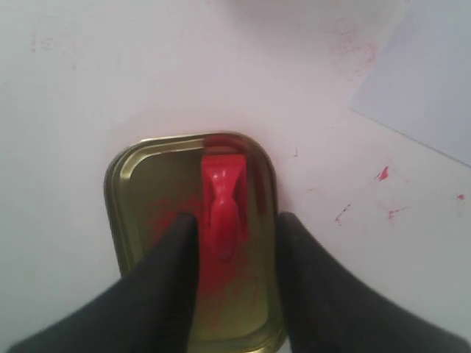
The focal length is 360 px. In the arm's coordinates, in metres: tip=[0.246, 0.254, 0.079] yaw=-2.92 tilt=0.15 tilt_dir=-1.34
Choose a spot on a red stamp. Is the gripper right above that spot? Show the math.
Red stamp: pixel (221, 198)
Spot straight below the gripper: (232, 218)
Offset right in the picture ≈ -0.005 m
Offset up in the picture ≈ 0.008 m
Picture right, in the arm's axes = (cos(yaw), sin(yaw)) = (cos(-2.92), sin(-2.92)) = (-0.976, -0.220)
Picture up, in the arm's axes = (-sin(yaw), cos(yaw)) = (0.220, -0.976)
Move = offset right · picture right + offset up · picture up = -0.005 · (-0.976, -0.220) + 0.008 · (0.220, -0.976) = (0.007, -0.007) m
Goal = tip + move = (0.246, 0.254) + (0.007, -0.007) = (0.253, 0.247) m
Length of the move = √(0.007² + (-0.007)²) = 0.010 m
Lined up (within 0.02 m)? 0.010 < 0.02, so yes
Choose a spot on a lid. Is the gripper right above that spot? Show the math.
Lid: pixel (117, 192)
Spot straight below the gripper: (232, 218)
Offset right in the picture ≈ -0.060 m
Offset up in the picture ≈ -0.001 m
Picture right, in the arm's axes = (cos(yaw), sin(yaw)) = (cos(-2.92), sin(-2.92)) = (-0.976, -0.220)
Picture up, in the arm's axes = (-sin(yaw), cos(yaw)) = (0.220, -0.976)
Move = offset right · picture right + offset up · picture up = -0.060 · (-0.976, -0.220) + (-0.001) · (0.220, -0.976) = (0.058, 0.014) m
Goal = tip + move = (0.246, 0.254) + (0.058, 0.014) = (0.304, 0.268) m
Length of the move = √(0.058² + 0.014²) = 0.060 m
Lined up (within 0.02 m)? 0.060 ≥ 0.02, so no
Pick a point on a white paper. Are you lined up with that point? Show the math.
White paper: pixel (435, 88)
Spot straight below the gripper: (232, 218)
Offset right in the picture ≈ 0.102 m
Offset up in the picture ≈ 0.057 m
Picture right, in the arm's axes = (cos(yaw), sin(yaw)) = (cos(-2.92), sin(-2.92)) = (-0.976, -0.220)
Picture up, in the arm's axes = (-sin(yaw), cos(yaw)) = (0.220, -0.976)
Move = offset right · picture right + offset up · picture up = 0.102 · (-0.976, -0.220) + 0.057 · (0.220, -0.976) = (-0.087, -0.078) m
Goal = tip + move = (0.246, 0.254) + (-0.087, -0.078) = (0.159, 0.176) m
Length of the move = √((-0.087)² + (-0.078)²) = 0.117 m
Lined up (within 0.02 m)? 0.117 ≥ 0.02, so no
